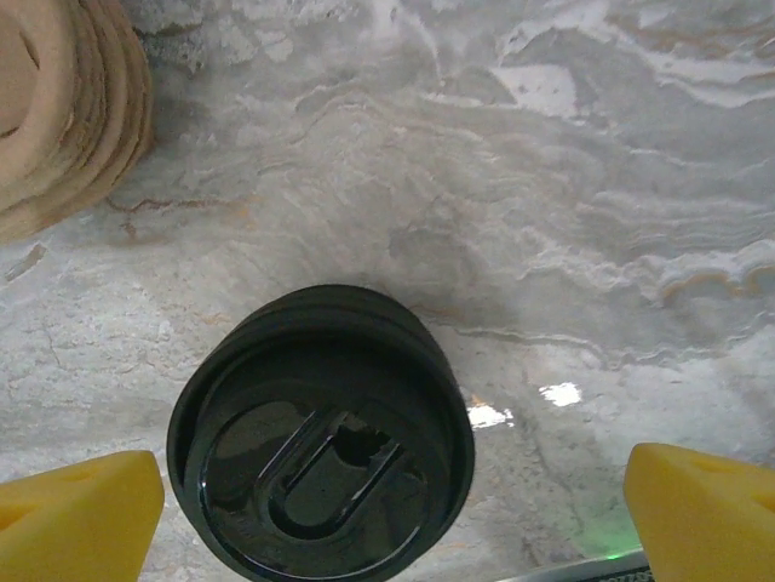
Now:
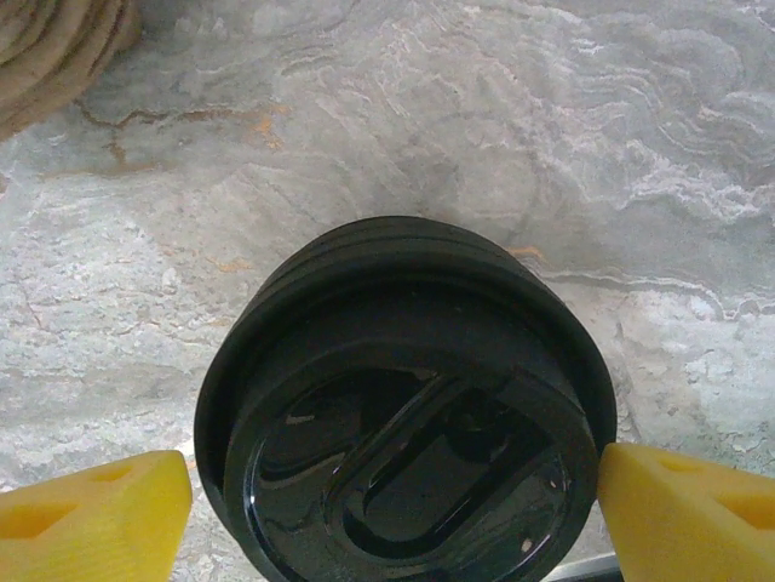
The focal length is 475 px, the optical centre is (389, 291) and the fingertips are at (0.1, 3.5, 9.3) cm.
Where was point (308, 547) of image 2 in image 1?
[244, 527]
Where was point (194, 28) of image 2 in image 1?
[193, 140]
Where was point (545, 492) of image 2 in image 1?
[411, 488]
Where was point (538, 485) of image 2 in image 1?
[404, 482]
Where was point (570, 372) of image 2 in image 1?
[436, 404]
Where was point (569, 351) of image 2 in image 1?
[433, 387]
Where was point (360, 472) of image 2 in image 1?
[278, 472]
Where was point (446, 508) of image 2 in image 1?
[339, 501]
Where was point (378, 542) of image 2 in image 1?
[294, 526]
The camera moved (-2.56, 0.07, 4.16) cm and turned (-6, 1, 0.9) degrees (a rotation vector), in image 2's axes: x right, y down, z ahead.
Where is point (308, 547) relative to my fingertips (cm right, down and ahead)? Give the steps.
In image 1: (244, 527)
Lens distortion: small
Without the rotation = (244, 527) rotated by (6, -1, -0.9) degrees = (245, 471)
Parallax in y = 471 - 547 = -76 px
Pixels from centre = 471 - 291 = 180 px
Depth = (focal length * move down - pixels from centre * move ahead) / parallax = (475 * 0.07 - 180 * 4.16) / (-76) = (33.25 - 748.8) / (-76) = -715.55 / (-76) = 9.4 cm
Right of the camera = (x - centre x) * depth / focal length = (308 - 389) * 9.4 / 475 = -1.6 cm
Down from the camera = (y - centre y) * depth / focal length = (547 - 291) * 9.4 / 475 = 5.1 cm
From the fingertips = (right, down, depth) - fingertips = (-1.6, 5.1, 9.4) - (0.1, 3.5, 9.3) = (-1.7, 1.6, 0.1) cm
Would closing now pinch that exact spot? maybe
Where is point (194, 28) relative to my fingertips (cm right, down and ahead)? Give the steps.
In image 1: (193, 140)
Lens distortion: small
Without the rotation = (193, 140) rotated by (6, -1, -0.9) degrees = (172, 85)
Parallax in y = 85 - 28 = 57 px
Pixels from centre = 85 - 291 = -206 px
Depth = (focal length * move down - pixels from centre * move ahead) / parallax = (475 * 0.07 - (-206) * 4.16) / 57 = (33.25 - (-856.96)) / 57 = 890.21 / 57 = 15.6 cm
Right of the camera: about -6.5 cm
Down from the camera: about -8.8 cm
From the fingertips = (right, down, depth) - fingertips = (-6.5, -8.8, 15.6) - (0.1, 3.5, 9.3) = (-6.6, -12.3, 6.3) cm
Would closing now pinch that exact spot? no
